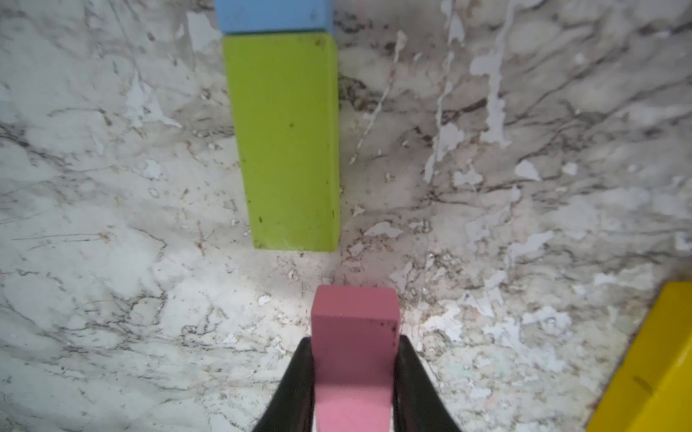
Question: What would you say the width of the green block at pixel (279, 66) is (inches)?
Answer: Approximately 1.2 inches.

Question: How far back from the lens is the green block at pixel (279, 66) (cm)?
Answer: It's roughly 6.5 centimeters from the lens.

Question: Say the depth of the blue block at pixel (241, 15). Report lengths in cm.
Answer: 6.2 centimeters from the camera.

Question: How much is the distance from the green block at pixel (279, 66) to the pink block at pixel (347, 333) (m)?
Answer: About 0.075 meters, straight-line.

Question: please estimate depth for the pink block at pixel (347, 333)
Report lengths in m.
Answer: Estimated at 0.076 meters.

